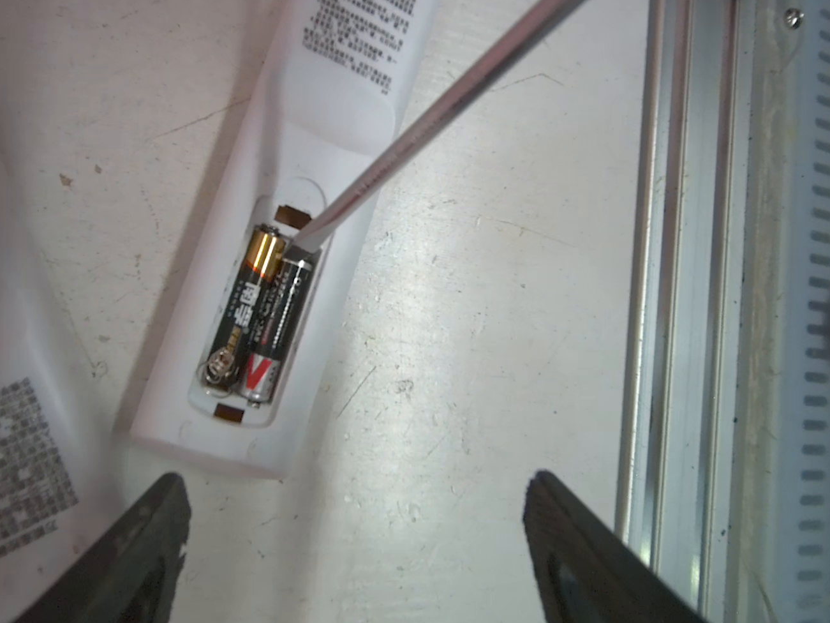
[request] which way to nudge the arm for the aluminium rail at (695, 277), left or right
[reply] right
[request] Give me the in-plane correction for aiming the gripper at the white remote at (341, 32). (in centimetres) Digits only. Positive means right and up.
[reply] [-0.3, 8.6]
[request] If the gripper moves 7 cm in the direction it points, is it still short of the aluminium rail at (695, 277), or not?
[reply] yes
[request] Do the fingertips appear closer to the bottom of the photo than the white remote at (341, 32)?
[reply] yes
